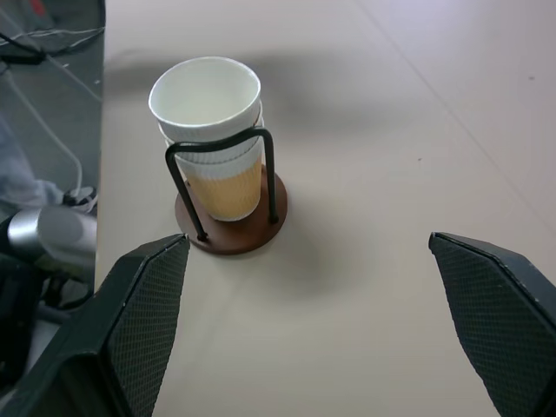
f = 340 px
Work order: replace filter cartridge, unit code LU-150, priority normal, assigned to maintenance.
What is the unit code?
LU-150

The holder located at (x=230, y=229) is how far from the camera in metres?
0.297

For this image, determine the depth of pixel (x=241, y=183). Use metres.
0.249

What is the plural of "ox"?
Oxen

Judging by depth only, is pixel (x=468, y=258) nearer to the viewer than pixel (x=467, y=122)? Answer yes or no.
yes

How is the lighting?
The light is soft and fairly even, with faint shadows on the table.

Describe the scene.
A stack of white paper cups sits in a holder with a round brown base and a dark wire frame, on a pale table. Two dark gripper fingers reach in from the bottom of the view. Cables and other equipment are blurred beyond the table's left edge.

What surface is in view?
A pale, smooth tabletop

